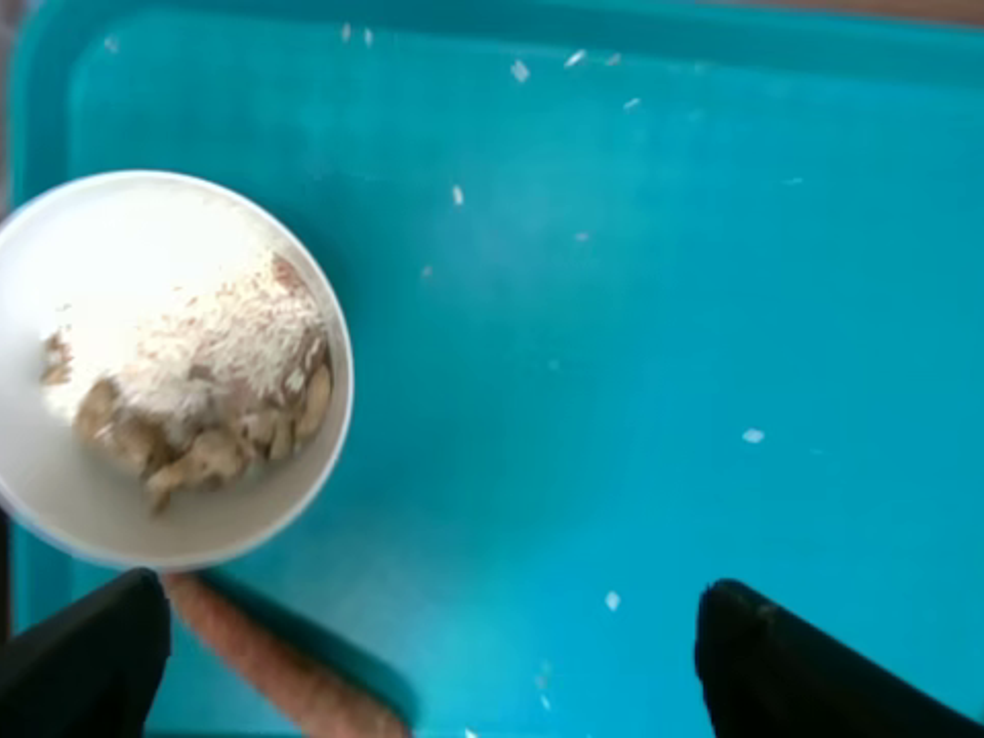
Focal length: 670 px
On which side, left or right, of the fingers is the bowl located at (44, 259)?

Left

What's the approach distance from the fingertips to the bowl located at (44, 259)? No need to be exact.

Roughly 13 centimeters

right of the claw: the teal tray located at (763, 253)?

Yes

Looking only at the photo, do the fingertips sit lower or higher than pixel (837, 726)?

Higher

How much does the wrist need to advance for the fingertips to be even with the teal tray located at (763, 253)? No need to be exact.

Roughly 17 centimeters

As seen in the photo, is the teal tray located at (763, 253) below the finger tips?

No

